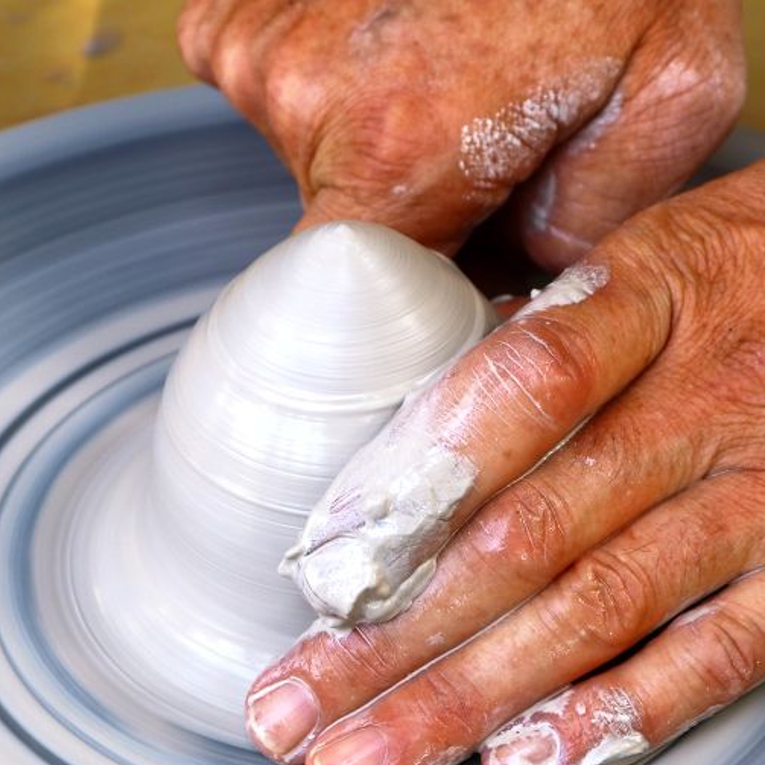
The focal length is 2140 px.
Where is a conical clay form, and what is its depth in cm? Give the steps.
Pixel: (269, 450)
Endpoints: (146, 688), (384, 227)
Span in pixels = √((384 − 146)² + (688 − 227)²) = 519 px
Actual span ≈ 8.8 cm
Distance = focal length × actual span ÷ span in pixels = 2140 × 8.8 ÷ 519 = 36.3 cm
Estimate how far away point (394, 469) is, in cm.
34.3
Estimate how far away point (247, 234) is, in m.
0.475
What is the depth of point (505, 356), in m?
0.348
